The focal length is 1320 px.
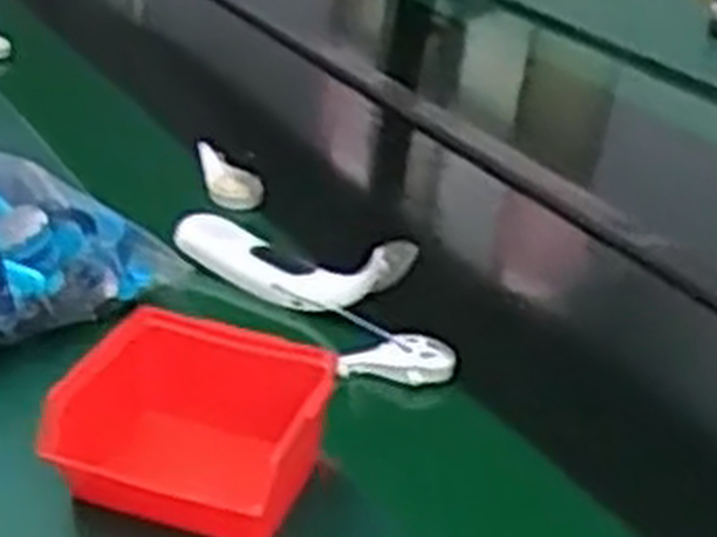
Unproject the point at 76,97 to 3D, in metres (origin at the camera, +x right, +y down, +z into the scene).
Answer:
(-0.331, -0.201, 1.539)

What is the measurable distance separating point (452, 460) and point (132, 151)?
815 millimetres

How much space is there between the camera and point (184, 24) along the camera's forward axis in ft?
8.365

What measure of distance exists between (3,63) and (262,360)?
897 mm

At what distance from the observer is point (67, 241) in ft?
2.777

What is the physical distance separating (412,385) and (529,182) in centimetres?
47.0

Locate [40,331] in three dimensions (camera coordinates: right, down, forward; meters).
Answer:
(-0.203, 0.040, 0.834)

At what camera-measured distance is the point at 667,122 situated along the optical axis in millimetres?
1782

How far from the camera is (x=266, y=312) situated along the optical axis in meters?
0.932

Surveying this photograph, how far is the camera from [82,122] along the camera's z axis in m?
1.546

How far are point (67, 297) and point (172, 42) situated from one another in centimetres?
190.5

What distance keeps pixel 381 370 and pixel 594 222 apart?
0.372m

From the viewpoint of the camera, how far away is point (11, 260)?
82.8 cm

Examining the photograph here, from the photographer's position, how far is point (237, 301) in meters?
0.932

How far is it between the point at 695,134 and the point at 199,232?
37.22 inches

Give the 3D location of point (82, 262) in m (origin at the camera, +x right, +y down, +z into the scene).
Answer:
(-0.183, -0.004, 0.869)

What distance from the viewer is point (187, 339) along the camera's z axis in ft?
2.465

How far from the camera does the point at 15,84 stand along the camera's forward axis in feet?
5.014
